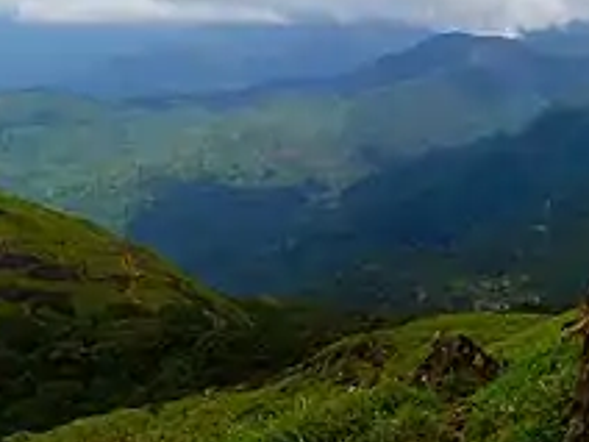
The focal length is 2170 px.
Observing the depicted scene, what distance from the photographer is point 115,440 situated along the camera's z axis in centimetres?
4211

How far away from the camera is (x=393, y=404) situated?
30502mm

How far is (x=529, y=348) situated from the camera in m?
43.4

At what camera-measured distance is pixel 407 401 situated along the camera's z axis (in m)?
30.7

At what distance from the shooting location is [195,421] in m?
43.0

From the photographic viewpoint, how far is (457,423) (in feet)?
88.6
